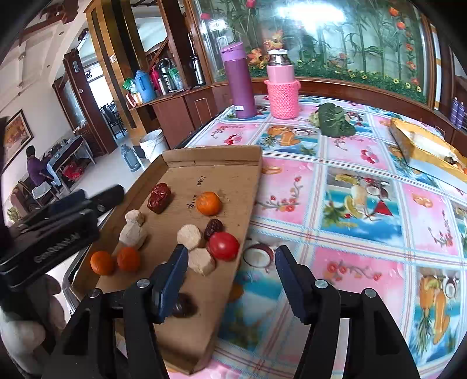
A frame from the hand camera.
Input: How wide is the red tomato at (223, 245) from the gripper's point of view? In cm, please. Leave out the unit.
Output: 3.3
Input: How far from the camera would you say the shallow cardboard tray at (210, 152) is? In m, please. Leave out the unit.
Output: 0.301
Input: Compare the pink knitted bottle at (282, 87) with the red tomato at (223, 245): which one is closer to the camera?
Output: red tomato
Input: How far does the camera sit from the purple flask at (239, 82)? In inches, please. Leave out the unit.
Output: 15.4
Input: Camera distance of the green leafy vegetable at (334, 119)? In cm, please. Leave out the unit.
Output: 31.1
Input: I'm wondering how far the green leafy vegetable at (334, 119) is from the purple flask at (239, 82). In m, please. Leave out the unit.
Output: 0.255
